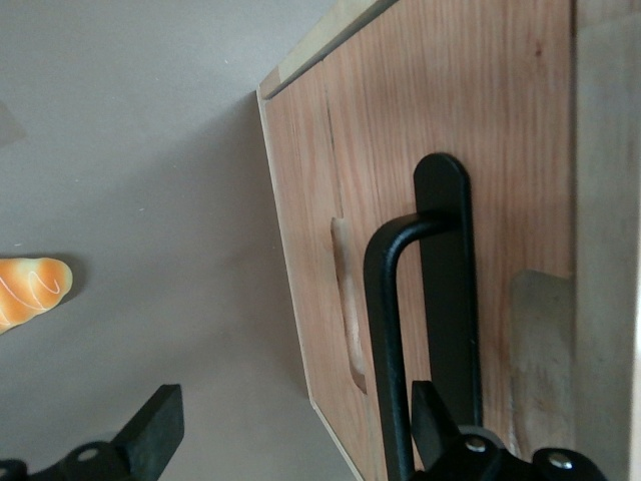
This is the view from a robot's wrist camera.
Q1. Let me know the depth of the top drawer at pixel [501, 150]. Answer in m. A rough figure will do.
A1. 0.12

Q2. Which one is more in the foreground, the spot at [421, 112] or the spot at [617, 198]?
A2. spot at [617, 198]

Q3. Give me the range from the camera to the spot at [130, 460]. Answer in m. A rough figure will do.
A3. 0.11

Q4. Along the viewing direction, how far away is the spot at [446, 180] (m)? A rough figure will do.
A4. 0.14

